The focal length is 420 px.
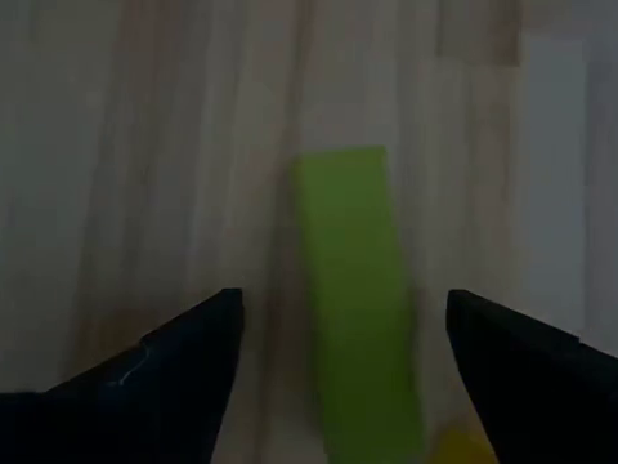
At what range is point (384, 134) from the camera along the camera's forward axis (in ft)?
0.398

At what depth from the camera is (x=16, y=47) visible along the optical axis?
111 millimetres

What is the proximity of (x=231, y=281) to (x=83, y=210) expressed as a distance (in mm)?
43

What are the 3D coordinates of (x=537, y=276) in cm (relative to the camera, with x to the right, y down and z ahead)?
(6.8, 1.3, 12.4)

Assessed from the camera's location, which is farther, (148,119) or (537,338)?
(148,119)

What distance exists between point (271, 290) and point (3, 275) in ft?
0.226

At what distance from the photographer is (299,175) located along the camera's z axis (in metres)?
0.107

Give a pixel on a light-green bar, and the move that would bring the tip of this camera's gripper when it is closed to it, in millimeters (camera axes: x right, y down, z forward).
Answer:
(357,290), offset (2, -5, -7)

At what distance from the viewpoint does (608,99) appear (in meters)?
0.131

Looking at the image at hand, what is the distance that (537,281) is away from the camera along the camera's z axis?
124mm

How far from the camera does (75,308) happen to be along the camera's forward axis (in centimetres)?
10.8

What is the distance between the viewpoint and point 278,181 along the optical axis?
117 millimetres

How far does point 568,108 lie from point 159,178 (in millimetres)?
124

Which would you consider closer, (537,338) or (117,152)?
(537,338)

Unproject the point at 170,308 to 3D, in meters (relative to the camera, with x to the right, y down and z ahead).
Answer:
(-0.037, 0.020, 0.110)

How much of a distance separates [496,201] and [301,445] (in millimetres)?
89

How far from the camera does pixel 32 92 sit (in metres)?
0.111
